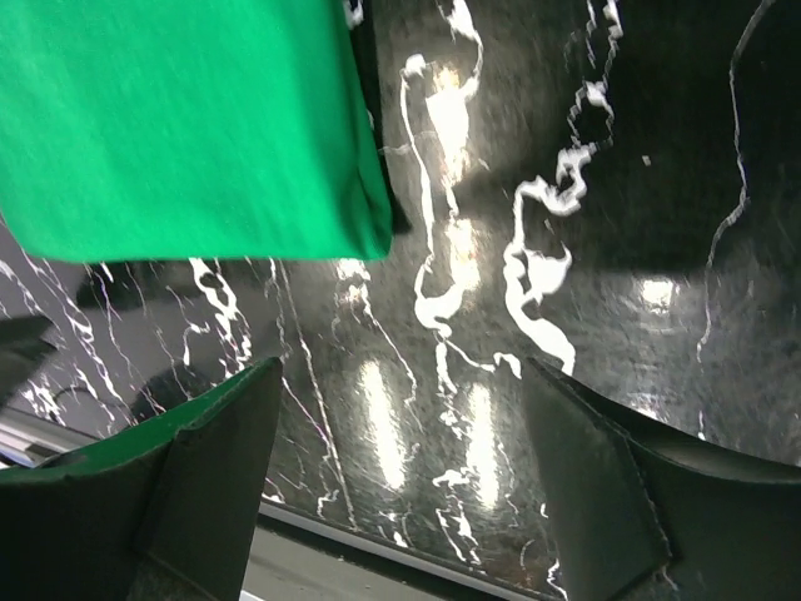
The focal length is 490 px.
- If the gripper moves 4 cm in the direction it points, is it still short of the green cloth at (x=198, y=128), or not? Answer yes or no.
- yes
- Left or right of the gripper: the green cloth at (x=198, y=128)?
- left
